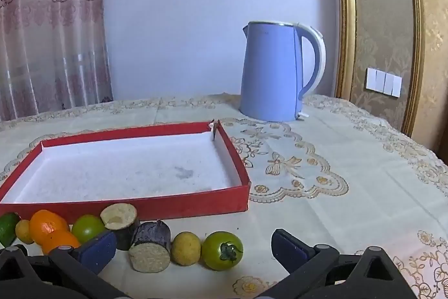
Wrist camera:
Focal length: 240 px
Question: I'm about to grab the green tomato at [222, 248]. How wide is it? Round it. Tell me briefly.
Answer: Roughly 3 cm.

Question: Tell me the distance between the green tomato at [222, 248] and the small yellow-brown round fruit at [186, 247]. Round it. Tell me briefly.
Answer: I'd say 3 cm.

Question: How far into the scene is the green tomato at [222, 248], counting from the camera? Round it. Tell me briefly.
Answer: 18 cm from the camera.

